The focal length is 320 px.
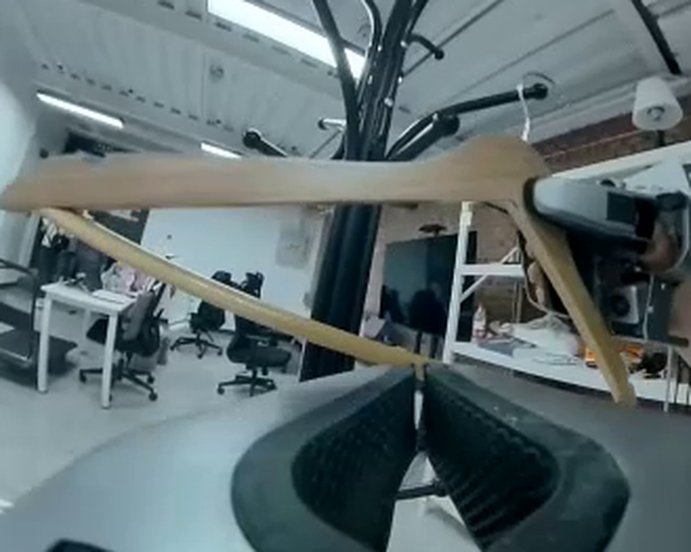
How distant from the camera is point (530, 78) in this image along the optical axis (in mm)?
1711

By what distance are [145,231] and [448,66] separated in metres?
5.046

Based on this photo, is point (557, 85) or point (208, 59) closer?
point (557, 85)

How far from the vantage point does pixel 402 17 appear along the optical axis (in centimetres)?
33.0

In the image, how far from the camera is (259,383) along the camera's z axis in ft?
10.720

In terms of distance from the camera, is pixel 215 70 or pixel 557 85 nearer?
pixel 557 85

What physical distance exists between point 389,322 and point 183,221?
4009mm

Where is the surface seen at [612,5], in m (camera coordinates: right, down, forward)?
(1.190, -1.232, 0.790)

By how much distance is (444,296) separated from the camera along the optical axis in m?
2.146

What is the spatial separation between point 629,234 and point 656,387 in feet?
3.544

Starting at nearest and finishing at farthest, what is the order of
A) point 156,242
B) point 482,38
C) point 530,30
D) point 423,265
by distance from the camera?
point 530,30, point 482,38, point 423,265, point 156,242

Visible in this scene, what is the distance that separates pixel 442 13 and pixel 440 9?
0.033 meters

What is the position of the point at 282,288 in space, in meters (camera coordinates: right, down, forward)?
(-1.064, 0.222, 5.498)

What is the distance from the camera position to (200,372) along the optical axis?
11.495ft

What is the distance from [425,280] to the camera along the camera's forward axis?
234.2 cm

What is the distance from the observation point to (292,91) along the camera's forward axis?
8.846ft

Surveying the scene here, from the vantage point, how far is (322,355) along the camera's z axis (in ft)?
0.978
